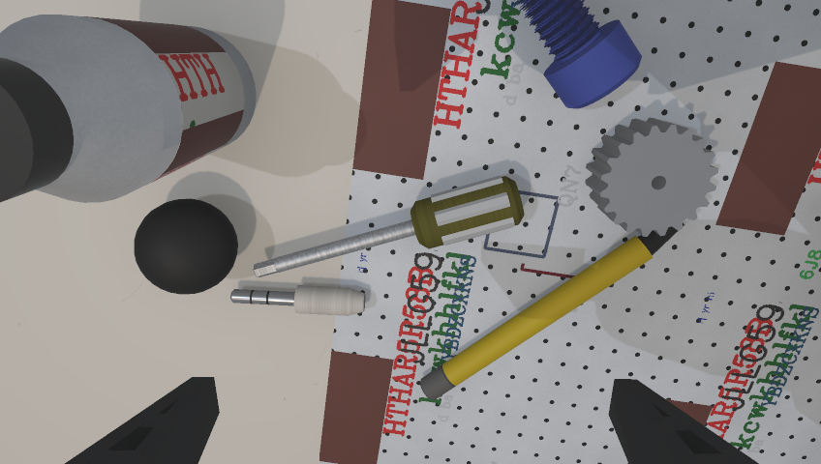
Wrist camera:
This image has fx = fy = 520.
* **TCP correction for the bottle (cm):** 7.3 to the left; 5.0 up
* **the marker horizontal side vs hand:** right
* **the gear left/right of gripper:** right
